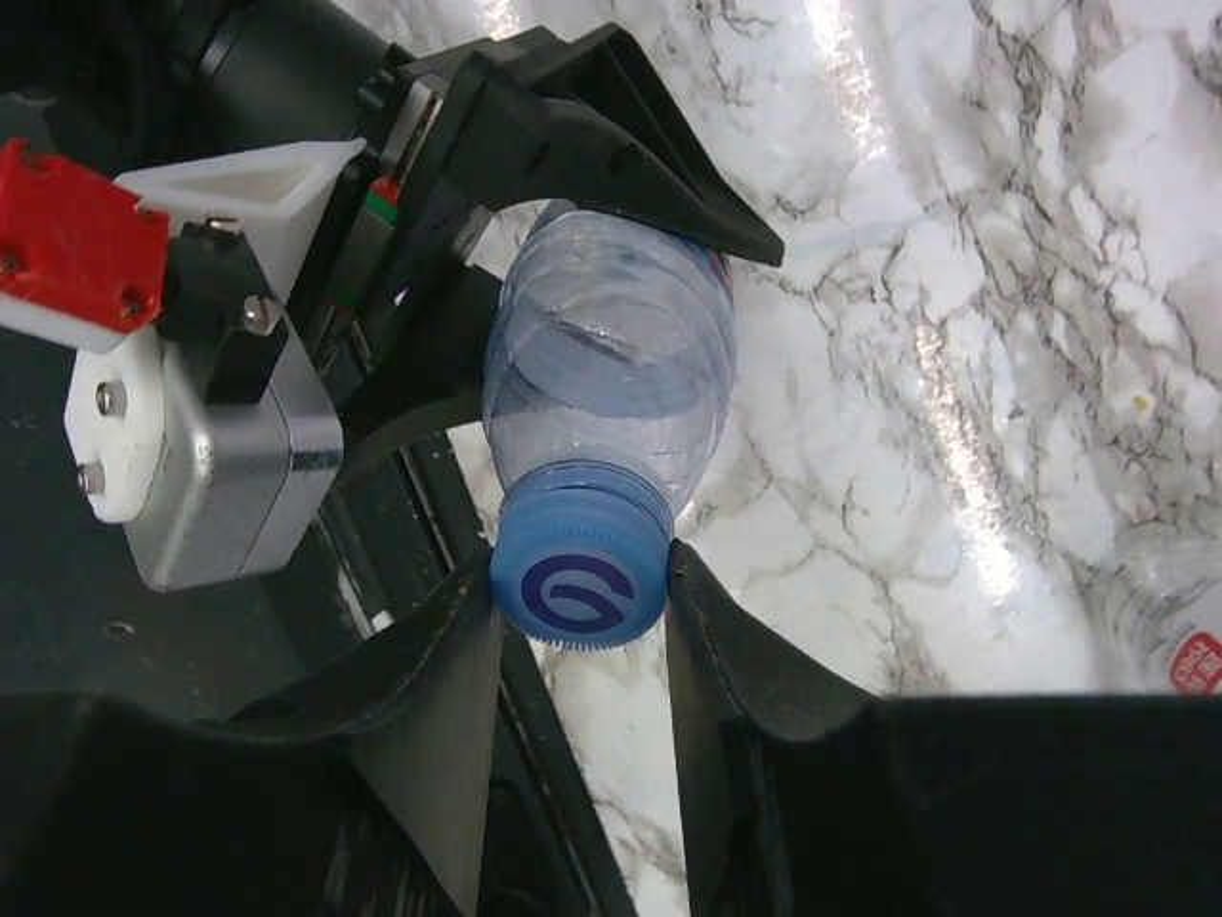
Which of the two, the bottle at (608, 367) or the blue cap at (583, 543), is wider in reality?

bottle

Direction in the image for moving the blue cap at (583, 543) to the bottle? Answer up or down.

up

